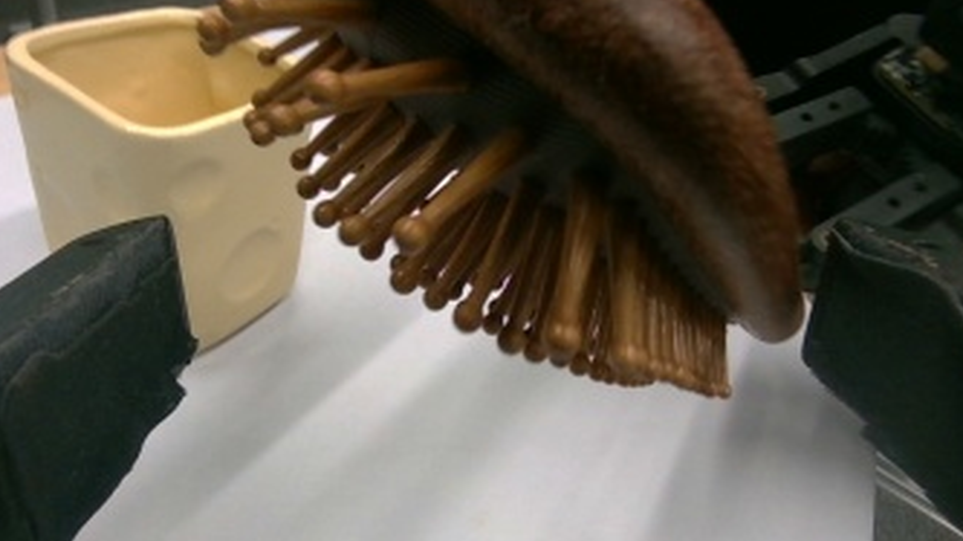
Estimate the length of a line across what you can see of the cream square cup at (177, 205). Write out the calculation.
Real size ≈ 13.3 cm
Opposite edges: (135, 12), (209, 345)
Size in the image = √((209 - 135)² + (345 - 12)²) = 341 px
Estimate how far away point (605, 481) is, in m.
0.26
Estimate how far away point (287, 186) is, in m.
0.24
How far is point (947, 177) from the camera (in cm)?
17.7
